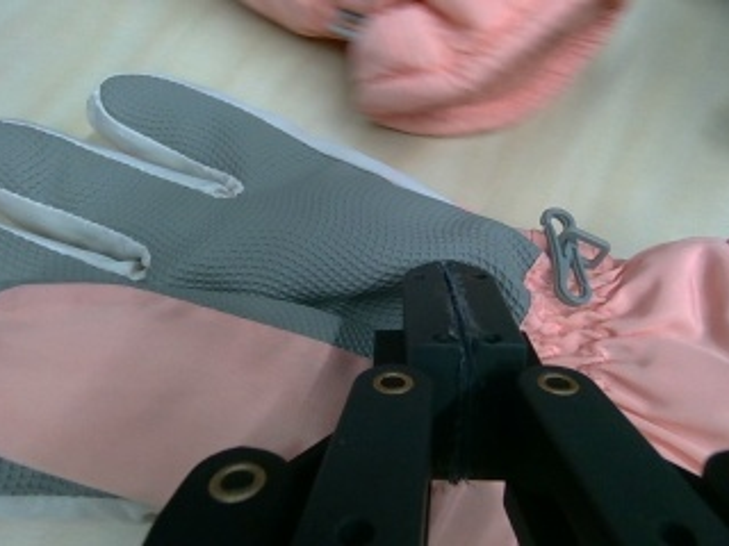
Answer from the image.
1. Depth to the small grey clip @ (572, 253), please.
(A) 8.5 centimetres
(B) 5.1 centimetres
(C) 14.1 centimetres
(C)
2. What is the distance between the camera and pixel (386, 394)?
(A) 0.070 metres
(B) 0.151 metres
(A)
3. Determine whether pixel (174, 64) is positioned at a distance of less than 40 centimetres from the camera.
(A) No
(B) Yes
(B)
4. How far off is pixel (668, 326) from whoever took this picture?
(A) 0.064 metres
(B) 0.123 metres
(B)
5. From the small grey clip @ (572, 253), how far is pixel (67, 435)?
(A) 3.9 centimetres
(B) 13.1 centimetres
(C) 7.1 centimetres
(B)
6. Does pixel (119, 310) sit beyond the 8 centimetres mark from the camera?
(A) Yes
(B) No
(A)
